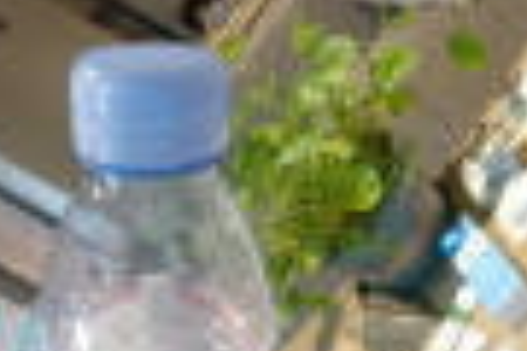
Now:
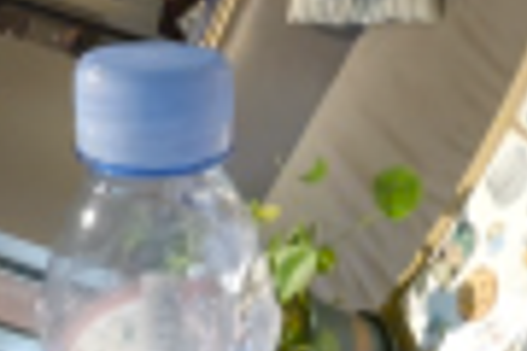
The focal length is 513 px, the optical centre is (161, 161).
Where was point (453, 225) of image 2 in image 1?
[506, 103]
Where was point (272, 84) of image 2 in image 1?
hidden
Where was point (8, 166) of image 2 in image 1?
[19, 104]
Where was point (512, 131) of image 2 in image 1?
out of view
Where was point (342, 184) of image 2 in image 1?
hidden
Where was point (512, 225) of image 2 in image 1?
out of view
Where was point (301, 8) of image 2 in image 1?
out of view
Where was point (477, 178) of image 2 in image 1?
out of view
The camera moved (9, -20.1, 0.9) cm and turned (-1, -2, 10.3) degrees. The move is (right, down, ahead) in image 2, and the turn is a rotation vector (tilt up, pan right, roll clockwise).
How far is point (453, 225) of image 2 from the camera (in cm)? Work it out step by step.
Match in image 1: (506, 103)
Lens distortion: too large to triangulate
Depth ≈ 43.6 cm
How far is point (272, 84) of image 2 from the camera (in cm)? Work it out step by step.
Match in image 1: hidden, so can't triangulate
Depth ≈ 132.9 cm
